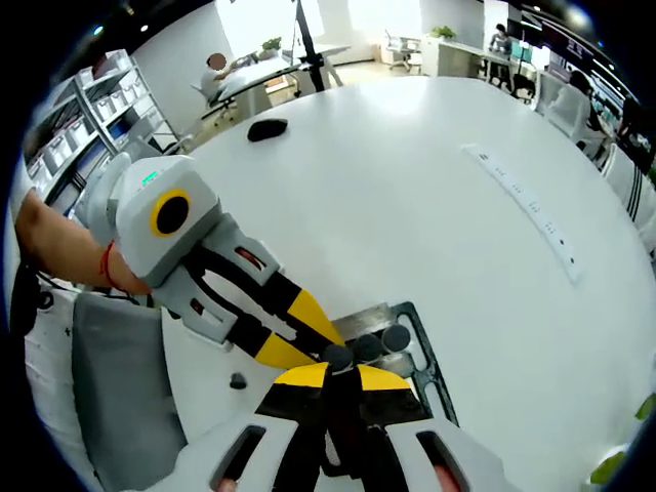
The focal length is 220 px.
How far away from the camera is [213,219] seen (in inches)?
4.97

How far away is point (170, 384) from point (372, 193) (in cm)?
38.9

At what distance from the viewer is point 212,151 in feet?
1.427

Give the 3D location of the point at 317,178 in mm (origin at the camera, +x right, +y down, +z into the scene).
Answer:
(-31, -123, 307)

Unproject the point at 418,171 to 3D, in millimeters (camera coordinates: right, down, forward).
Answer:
(119, -133, 288)

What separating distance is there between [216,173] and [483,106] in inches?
28.24

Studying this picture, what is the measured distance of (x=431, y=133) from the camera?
33.3 cm

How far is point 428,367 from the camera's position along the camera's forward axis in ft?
0.564

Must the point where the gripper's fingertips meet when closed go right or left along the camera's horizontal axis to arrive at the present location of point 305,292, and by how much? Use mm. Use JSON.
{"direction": "left", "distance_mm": 25}

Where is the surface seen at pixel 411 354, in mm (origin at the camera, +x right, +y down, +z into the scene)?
(68, 86, 181)

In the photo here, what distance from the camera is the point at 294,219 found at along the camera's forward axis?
27.7cm

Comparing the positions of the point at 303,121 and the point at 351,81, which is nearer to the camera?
the point at 303,121

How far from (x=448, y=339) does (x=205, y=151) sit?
649mm

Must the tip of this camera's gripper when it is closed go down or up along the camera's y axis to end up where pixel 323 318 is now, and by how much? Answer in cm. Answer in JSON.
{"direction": "up", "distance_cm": 2.5}

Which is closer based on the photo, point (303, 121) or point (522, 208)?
point (522, 208)

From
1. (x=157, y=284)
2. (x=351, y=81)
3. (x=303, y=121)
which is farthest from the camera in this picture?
(x=351, y=81)

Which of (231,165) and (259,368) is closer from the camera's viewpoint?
(259,368)

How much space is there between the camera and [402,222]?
25.1 cm

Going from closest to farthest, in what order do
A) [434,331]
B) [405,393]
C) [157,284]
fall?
[405,393]
[157,284]
[434,331]

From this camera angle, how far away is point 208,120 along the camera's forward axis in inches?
99.55

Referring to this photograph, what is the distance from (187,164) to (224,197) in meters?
0.275

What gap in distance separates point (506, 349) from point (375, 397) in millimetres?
188

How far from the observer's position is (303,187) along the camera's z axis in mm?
304

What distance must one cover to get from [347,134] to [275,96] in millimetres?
3140

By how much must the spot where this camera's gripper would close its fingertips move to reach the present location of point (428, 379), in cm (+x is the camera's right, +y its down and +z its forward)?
(7.9, 4.7, 4.1)

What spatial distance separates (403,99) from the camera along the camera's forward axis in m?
0.420

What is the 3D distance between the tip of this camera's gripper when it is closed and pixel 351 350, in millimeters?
12
